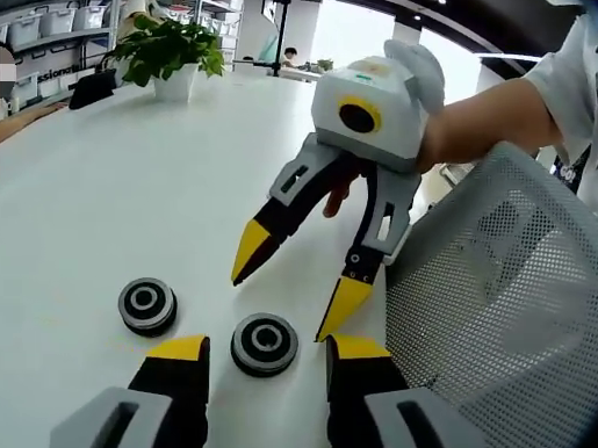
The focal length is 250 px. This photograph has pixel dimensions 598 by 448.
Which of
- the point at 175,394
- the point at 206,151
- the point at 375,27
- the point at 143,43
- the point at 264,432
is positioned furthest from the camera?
the point at 375,27

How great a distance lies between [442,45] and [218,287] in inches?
224.23

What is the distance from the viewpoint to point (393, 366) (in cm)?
8.1

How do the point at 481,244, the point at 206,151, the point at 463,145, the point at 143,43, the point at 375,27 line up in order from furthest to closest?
the point at 375,27 → the point at 143,43 → the point at 206,151 → the point at 463,145 → the point at 481,244

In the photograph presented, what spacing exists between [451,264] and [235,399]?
21.5 centimetres

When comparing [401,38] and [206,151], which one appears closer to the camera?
[206,151]

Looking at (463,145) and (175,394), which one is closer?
(175,394)

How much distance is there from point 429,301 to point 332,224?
0.455 feet

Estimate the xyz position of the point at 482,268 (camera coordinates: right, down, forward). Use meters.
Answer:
(0.162, 0.038, 0.169)

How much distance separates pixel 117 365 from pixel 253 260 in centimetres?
12.7

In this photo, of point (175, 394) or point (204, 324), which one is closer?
point (175, 394)

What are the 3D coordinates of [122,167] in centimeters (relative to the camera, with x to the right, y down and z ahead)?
(-26.1, -8.6, 29.1)

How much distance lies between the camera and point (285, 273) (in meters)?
0.213

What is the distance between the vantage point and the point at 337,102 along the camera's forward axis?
0.421 feet

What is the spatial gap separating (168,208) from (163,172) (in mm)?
91

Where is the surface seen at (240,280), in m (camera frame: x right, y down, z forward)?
(-0.043, 0.042, 0.177)

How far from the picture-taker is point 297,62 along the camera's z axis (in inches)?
171.66

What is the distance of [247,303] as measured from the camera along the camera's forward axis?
18.0cm

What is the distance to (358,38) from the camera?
394.6 cm

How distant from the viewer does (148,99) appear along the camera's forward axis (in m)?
0.643

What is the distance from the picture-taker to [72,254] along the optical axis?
6.29 inches

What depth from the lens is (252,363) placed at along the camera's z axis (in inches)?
5.02

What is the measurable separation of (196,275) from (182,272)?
13mm
